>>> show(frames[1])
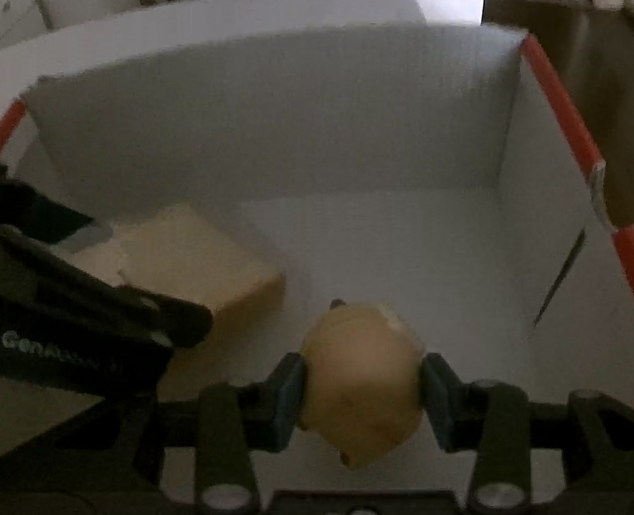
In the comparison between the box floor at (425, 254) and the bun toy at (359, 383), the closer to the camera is the bun toy.
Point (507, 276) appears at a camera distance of 23.4 centimeters.
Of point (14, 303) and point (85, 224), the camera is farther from point (85, 224).
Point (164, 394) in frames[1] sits 21.5 centimeters from the camera.
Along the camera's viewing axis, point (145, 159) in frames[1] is 25.6 centimeters out.
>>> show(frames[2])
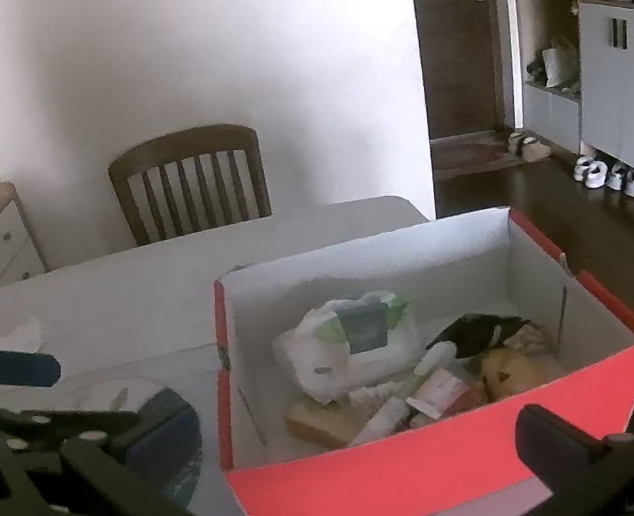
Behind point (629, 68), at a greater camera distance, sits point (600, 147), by 42.9 centimeters.
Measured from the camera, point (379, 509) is 27.9 centimeters away.
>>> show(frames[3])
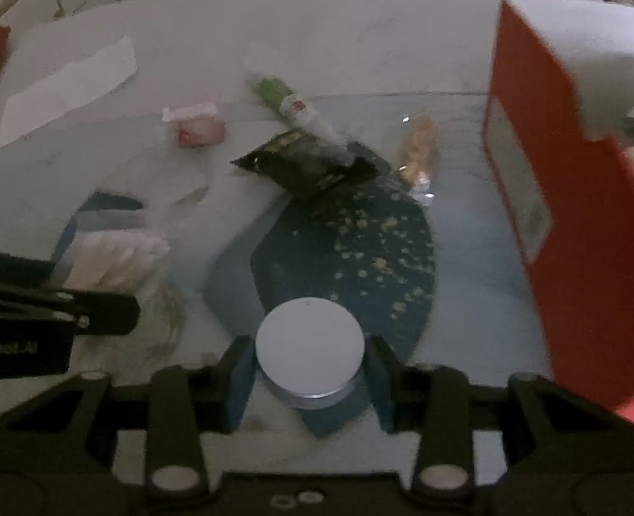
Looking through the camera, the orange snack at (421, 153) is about 27.0 centimeters away.
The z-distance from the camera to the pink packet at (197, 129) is 30.5 centimeters.
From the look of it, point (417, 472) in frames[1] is 18.2 centimeters from the camera.
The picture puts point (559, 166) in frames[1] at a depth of 16.4 centimeters.
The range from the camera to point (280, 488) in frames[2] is 25.0 centimeters.
